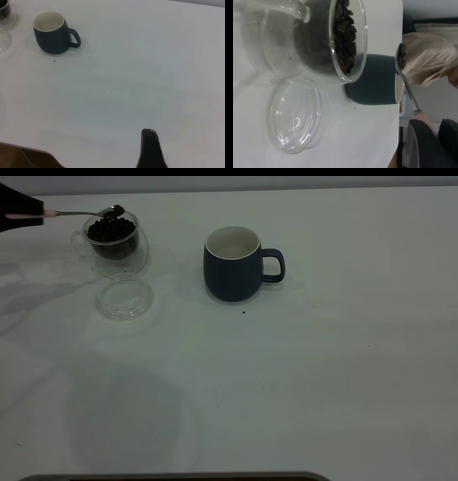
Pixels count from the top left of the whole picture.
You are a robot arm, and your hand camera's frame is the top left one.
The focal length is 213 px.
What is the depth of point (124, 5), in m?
0.722
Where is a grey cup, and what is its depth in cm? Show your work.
Pixel: (53, 33)
Edges: (48, 12), (63, 52)
Apparent size = sqrt((63 - 48)^2 + (52 - 12)^2) = 43 px
True size: about 11.2 cm
Distance from the camera = focal length * true size / apparent size = 213 * 11.2 / 43 = 55.5 cm
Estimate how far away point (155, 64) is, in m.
0.588
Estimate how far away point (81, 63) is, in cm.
59.2
